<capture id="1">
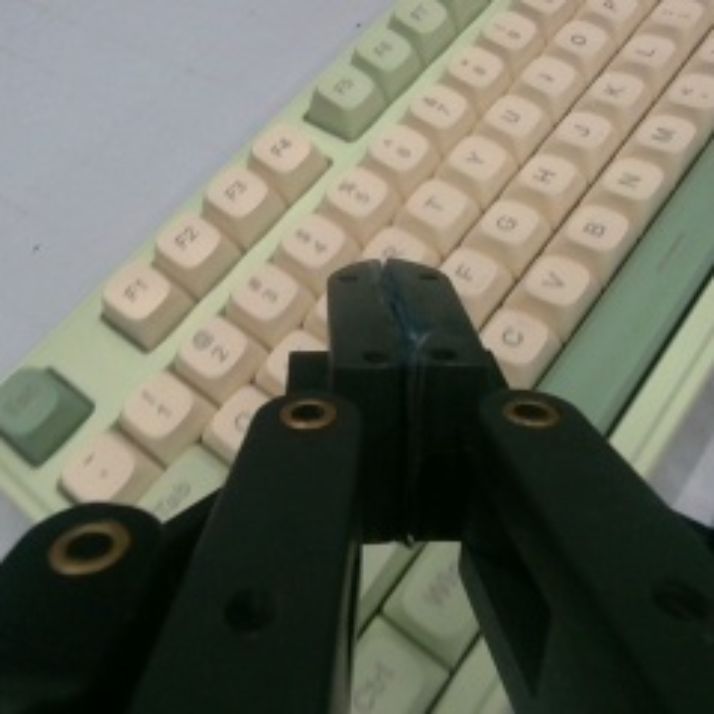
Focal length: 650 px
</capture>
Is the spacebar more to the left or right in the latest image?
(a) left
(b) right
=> b
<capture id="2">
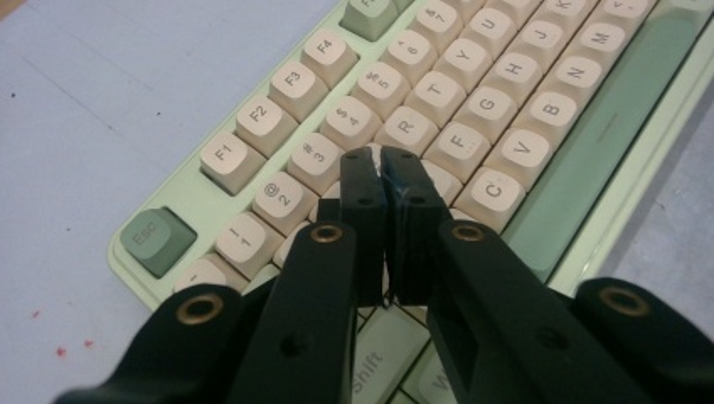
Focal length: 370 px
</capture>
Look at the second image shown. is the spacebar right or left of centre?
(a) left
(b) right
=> b
